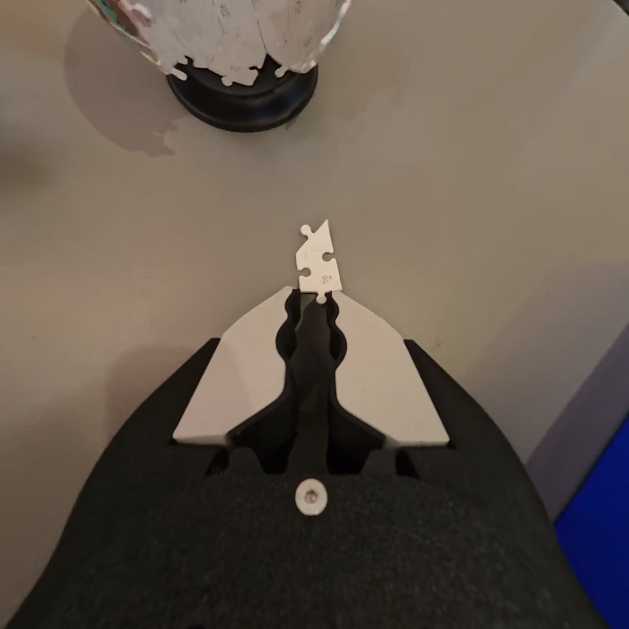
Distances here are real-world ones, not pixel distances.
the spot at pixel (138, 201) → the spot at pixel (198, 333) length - 81 mm
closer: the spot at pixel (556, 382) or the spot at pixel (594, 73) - the spot at pixel (556, 382)
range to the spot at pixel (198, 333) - 138 mm
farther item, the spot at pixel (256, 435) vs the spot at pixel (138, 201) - the spot at pixel (138, 201)
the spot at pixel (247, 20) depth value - 128 mm
